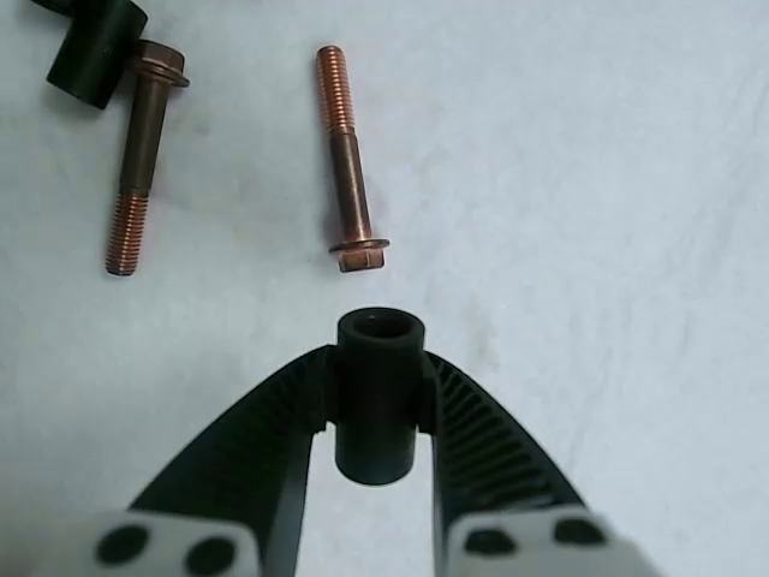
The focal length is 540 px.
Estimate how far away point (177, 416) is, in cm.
19.1
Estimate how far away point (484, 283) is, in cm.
19.6
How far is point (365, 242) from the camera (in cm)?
17.8
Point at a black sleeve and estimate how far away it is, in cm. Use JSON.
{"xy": [379, 410], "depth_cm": 12.8}
